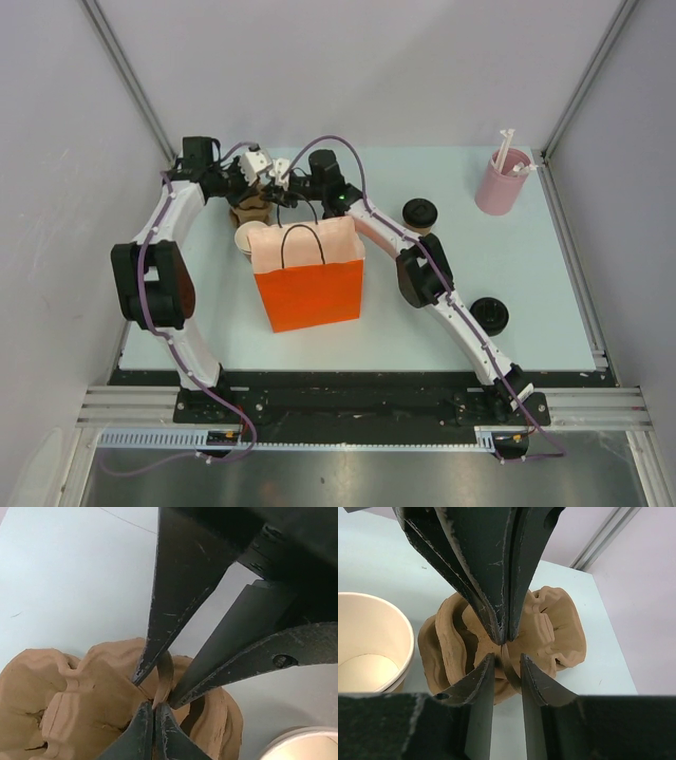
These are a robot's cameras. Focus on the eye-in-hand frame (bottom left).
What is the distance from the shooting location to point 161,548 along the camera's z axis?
8.6 centimetres

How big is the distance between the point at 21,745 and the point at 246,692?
197 mm

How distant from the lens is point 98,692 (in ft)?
0.700

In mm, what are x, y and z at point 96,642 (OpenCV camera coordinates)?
(-72, 9, 318)

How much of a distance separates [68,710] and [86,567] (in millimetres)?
173

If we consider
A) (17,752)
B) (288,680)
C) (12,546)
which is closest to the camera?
(17,752)

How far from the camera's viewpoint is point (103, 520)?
0.330m

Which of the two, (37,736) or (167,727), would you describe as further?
(37,736)

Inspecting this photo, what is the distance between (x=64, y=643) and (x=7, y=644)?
74mm

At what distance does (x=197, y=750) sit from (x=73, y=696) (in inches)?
5.93

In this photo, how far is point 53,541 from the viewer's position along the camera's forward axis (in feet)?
1.130

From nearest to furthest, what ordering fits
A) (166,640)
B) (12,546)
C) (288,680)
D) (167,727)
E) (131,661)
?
(167,727)
(166,640)
(131,661)
(288,680)
(12,546)

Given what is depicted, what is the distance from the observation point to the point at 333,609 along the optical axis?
0.083 m

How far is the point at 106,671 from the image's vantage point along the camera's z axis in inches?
8.29

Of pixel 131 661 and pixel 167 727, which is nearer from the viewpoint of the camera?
pixel 167 727

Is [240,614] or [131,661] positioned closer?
[240,614]

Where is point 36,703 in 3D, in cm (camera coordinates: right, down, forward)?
(-11.5, 6.1, 26.8)

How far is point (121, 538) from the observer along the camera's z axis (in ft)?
1.060

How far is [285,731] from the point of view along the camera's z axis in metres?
0.263

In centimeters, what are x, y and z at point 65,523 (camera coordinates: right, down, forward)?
(-11.1, -11.8, 34.2)

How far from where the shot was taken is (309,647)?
0.095 meters

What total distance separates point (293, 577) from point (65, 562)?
278mm
